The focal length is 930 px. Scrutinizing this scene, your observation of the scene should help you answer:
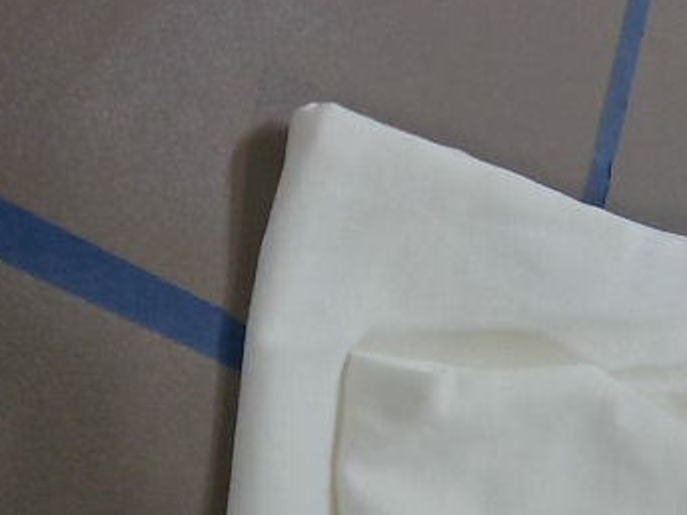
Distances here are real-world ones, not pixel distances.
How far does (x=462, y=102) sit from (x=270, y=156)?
0.198 feet

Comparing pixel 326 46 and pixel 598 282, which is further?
pixel 598 282

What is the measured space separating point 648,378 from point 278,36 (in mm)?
135

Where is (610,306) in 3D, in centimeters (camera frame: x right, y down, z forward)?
(6.9, 1.3, 24.3)

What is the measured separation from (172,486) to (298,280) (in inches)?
1.92

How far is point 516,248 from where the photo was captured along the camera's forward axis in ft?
0.740

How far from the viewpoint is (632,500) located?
22.6 centimetres

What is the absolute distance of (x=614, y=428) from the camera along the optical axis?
0.228 meters

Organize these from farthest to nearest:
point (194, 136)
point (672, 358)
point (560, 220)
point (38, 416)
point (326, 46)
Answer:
1. point (672, 358)
2. point (560, 220)
3. point (326, 46)
4. point (194, 136)
5. point (38, 416)

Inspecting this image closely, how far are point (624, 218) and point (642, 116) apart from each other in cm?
5.1

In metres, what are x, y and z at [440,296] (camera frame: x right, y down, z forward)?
(0.022, 0.009, 0.214)

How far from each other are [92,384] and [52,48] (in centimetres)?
6.0

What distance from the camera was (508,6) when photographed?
24.8 cm

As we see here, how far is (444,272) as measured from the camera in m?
0.215

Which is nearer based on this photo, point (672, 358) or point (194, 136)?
point (194, 136)

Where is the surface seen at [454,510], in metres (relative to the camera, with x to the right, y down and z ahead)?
(0.025, 0.056, 0.204)

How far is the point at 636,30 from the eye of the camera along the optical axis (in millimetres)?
286

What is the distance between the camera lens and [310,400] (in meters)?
0.191

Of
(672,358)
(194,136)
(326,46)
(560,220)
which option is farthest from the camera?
(672,358)

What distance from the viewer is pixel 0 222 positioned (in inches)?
6.22

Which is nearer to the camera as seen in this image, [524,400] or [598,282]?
[524,400]

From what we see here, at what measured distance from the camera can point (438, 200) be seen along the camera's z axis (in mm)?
213

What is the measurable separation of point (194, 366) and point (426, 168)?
0.070 meters
